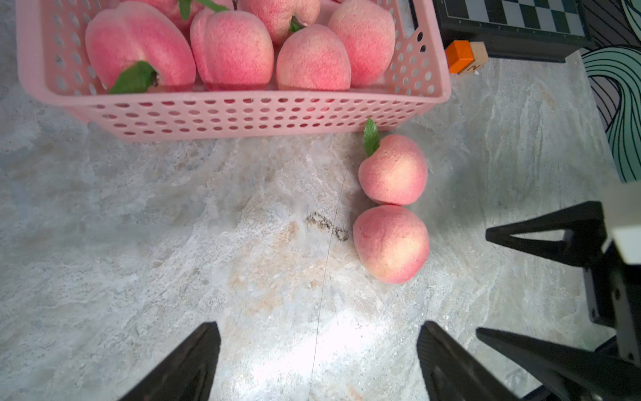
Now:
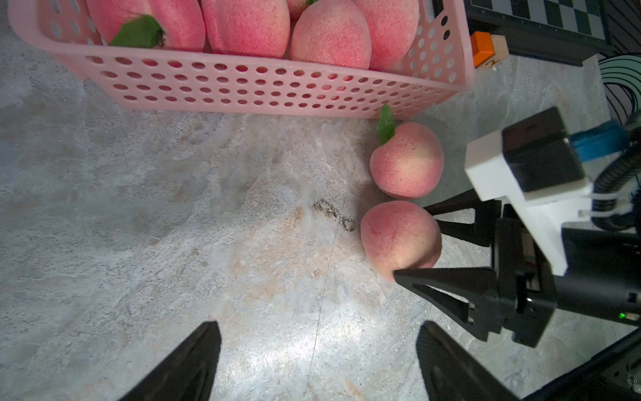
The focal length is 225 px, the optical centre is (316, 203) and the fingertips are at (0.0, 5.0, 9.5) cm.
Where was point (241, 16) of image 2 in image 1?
[227, 53]
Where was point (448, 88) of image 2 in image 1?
[426, 101]
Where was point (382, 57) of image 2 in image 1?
[362, 75]
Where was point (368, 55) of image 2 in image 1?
[348, 76]
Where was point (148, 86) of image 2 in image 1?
[145, 123]
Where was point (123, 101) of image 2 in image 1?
[123, 136]
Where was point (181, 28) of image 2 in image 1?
[173, 69]
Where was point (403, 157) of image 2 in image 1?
[388, 169]
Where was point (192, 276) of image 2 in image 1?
[194, 295]
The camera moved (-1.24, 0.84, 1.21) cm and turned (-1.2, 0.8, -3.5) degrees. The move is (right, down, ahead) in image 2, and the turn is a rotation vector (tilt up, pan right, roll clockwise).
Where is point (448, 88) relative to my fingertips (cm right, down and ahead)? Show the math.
Same point in image 1: (426, 101)
Lens distortion: small
Corrected for the turn = (426, 101) rotated by (1.2, -0.8, 3.5) degrees = (429, 103)
Shift in x = 429 - 448 = -19 px
Pixels from centre = 429 - 316 = 113 px
Depth = (focal length * move right - pixels from centre * move ahead) / shift = (225 * (-1.24) - 113 * 1.21) / (-19) = (-279 - 136.73) / (-19) = -415.73 / (-19) = 21.9 cm
Right of the camera ~ 12.9 cm
Down from the camera ~ -10.5 cm
Offset = (right, down, depth) - fingertips = (12.9, -10.5, 21.9) - (0.0, 5.0, 9.5) = (12.9, -15.5, 12.4) cm
Between the fingers? no
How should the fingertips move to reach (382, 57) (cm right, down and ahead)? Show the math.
Same point in image 1: (362, 75)
Lens distortion: small
Corrected for the turn = (362, 75) rotated by (1.2, -0.8, 3.5) degrees = (367, 72)
Shift in x = 367 - 382 = -15 px
Pixels from centre = 367 - 316 = 51 px
Depth = (focal length * move right - pixels from centre * move ahead) / shift = (225 * (-1.24) - 51 * 1.21) / (-15) = (-279 - 61.71) / (-15) = -340.71 / (-15) = 22.7 cm
Right of the camera ~ 6.6 cm
Down from the camera ~ -13.9 cm
Offset = (right, down, depth) - fingertips = (6.6, -13.9, 22.7) - (0.0, 5.0, 9.5) = (6.6, -18.9, 13.2) cm
Between the fingers? no
